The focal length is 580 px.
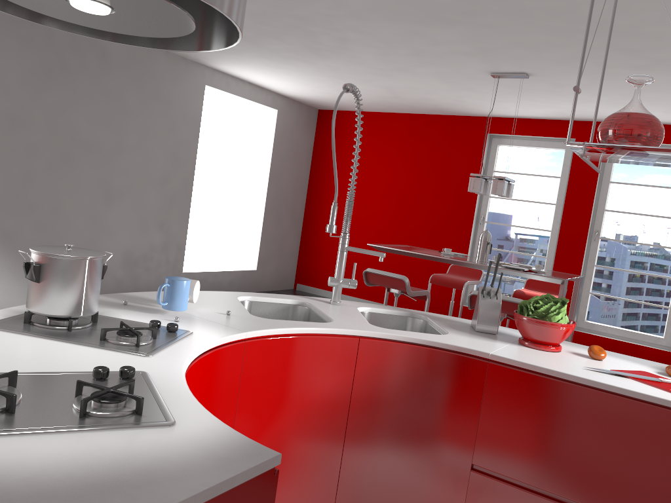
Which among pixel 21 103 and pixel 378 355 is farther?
pixel 21 103

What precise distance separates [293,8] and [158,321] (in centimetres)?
301

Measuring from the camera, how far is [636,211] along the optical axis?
623 centimetres

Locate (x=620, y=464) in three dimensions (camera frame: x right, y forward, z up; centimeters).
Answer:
(87, 178, -65)

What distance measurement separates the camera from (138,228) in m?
5.95

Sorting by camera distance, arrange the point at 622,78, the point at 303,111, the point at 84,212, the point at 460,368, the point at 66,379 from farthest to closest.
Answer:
the point at 303,111, the point at 84,212, the point at 622,78, the point at 460,368, the point at 66,379

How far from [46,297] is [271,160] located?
6.21 meters

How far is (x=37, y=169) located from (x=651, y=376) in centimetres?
482

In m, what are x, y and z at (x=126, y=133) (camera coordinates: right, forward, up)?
(-2.03, 5.64, 1.15)

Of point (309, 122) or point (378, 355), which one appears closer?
point (378, 355)

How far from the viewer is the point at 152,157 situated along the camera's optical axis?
595cm

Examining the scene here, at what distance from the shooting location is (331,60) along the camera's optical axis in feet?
17.5

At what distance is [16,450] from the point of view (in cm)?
87

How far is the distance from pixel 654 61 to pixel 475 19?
53.5 inches

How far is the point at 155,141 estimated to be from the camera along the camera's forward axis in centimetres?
595

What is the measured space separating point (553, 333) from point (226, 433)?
1475 millimetres

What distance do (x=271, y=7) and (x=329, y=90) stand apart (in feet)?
8.99

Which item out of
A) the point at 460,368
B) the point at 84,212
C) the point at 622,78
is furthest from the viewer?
the point at 84,212

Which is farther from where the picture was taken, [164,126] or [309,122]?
[309,122]

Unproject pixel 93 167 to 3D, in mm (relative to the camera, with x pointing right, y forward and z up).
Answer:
(-2250, 5401, 776)

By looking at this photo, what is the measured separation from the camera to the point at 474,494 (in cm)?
202

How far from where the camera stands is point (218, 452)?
0.95 metres

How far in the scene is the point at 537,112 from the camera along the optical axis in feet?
20.7
